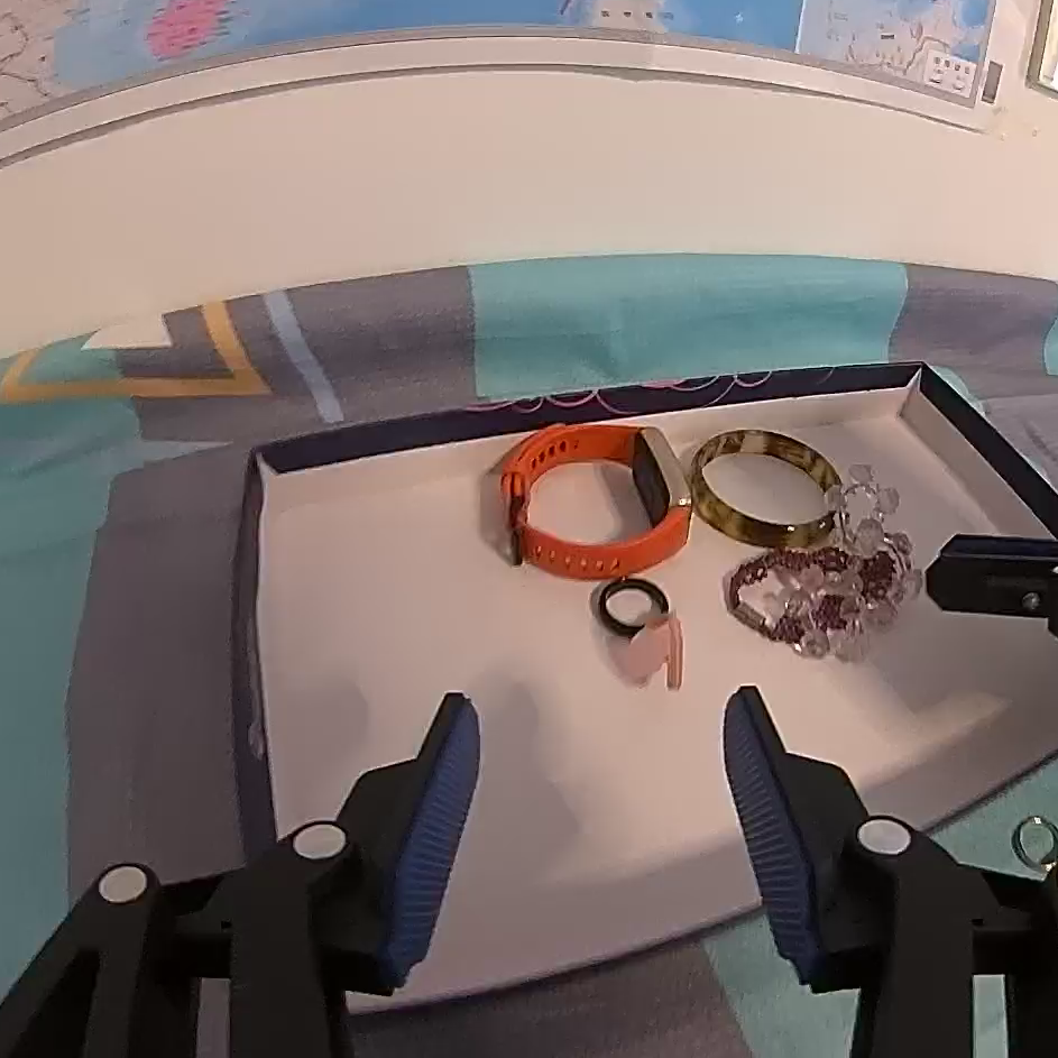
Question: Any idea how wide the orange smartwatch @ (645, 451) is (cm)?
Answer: 6.0

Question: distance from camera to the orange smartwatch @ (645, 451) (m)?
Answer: 0.243

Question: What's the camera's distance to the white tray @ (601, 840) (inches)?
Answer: 6.5

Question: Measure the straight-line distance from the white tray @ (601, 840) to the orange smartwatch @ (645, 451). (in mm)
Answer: 134

